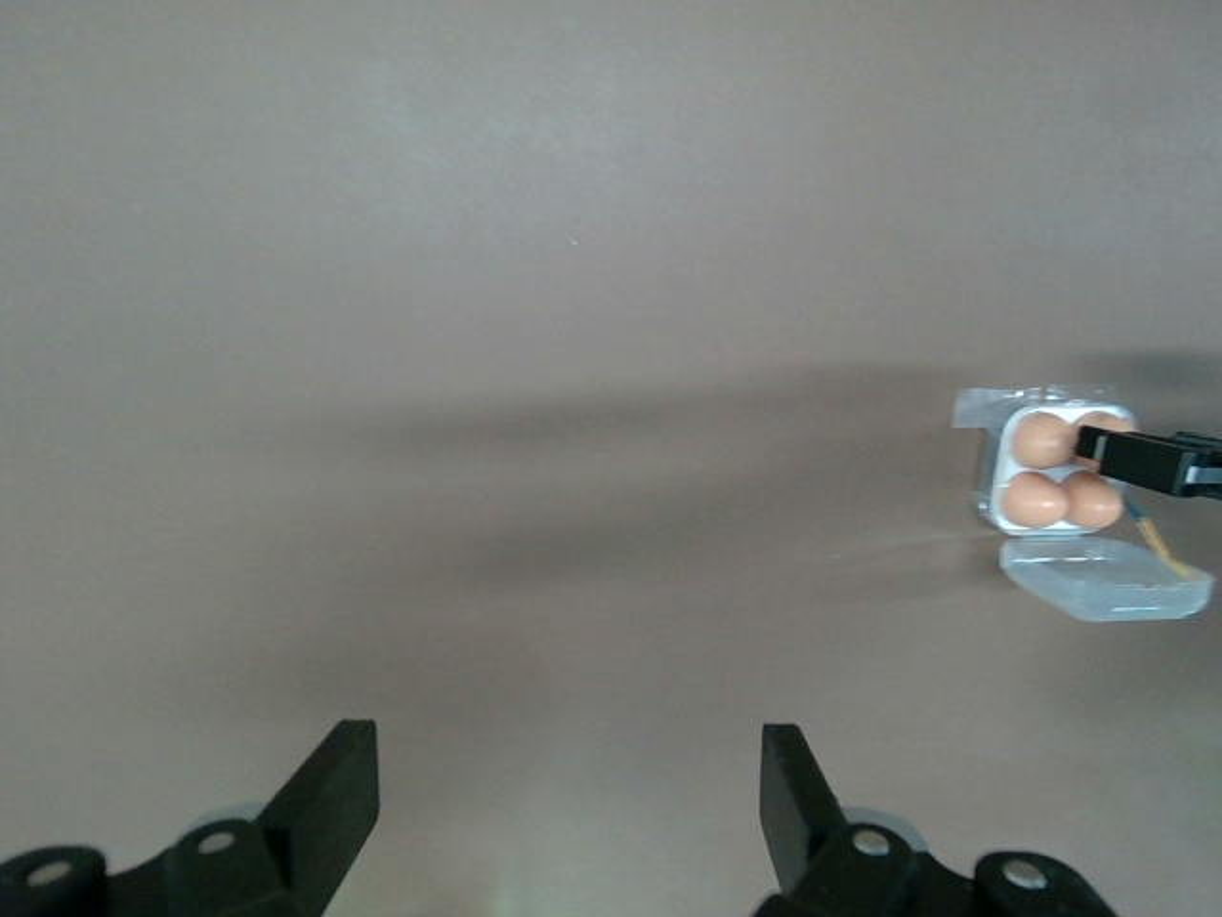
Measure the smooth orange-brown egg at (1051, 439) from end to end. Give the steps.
Physical size ≈ 4.4 cm
Endpoints: (1011, 439), (1075, 439)
Size in pixels = 1075 − 1011 = 64 px
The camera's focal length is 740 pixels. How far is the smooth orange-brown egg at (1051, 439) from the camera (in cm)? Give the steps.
Depth = focal length × physical size ÷ size in pixels = 740 × 4.4 ÷ 64 = 50.9 cm
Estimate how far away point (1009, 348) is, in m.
0.55
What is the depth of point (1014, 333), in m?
0.55
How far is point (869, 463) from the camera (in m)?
0.56
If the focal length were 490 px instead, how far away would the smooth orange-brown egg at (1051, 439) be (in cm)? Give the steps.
Depth = focal length × physical size ÷ size in pixels = 490 × 4.4 ÷ 64 = 33.7 cm
